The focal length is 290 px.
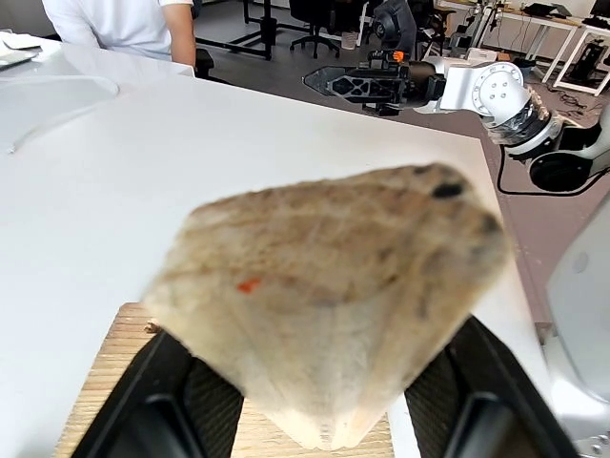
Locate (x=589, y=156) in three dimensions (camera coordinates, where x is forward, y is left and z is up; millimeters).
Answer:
(358, -341, 115)

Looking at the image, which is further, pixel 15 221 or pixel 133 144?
pixel 133 144

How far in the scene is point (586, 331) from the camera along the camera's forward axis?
251 mm

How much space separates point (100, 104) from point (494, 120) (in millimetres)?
713

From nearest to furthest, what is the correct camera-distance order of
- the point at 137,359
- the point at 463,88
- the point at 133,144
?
the point at 137,359
the point at 463,88
the point at 133,144

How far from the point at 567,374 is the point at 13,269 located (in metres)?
0.576

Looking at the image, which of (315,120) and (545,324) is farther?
(315,120)

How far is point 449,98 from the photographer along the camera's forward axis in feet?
1.158

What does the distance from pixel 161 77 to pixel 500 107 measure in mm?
755

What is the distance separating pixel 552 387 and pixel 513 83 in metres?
0.334

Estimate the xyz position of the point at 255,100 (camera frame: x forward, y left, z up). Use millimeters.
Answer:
(679, 140, 344)

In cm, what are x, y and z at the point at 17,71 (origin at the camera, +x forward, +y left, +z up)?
(68.7, 72.6, 43.0)

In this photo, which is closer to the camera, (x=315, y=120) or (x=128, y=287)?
(x=128, y=287)

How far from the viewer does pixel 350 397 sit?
0.206 ft

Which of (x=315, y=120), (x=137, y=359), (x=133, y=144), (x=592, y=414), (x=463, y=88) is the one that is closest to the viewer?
(x=137, y=359)

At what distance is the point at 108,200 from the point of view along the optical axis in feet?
1.301

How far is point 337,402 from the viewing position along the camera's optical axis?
63 millimetres

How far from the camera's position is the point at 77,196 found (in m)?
0.397

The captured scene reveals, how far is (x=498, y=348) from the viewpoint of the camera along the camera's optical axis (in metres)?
0.061

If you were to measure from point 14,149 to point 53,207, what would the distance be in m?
0.194

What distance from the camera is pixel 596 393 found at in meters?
0.256

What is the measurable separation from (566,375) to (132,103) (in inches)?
32.41

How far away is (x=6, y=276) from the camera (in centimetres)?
30.2
